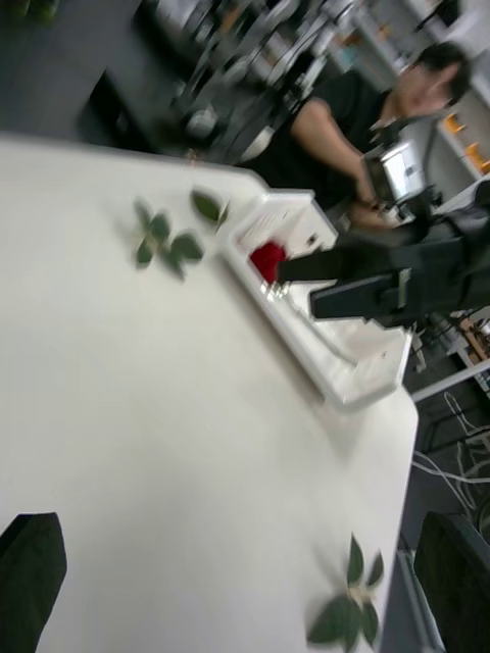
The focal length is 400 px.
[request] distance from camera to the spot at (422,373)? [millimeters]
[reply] It's roughly 3704 mm from the lens.
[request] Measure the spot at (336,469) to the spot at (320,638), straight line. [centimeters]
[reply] My estimate is 22.1 cm.
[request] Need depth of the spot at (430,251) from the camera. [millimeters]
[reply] Estimated at 298 mm.
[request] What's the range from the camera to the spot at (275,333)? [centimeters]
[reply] It's 66.9 cm away.
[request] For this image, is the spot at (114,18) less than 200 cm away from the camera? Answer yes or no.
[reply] no
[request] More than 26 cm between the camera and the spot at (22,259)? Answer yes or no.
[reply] yes
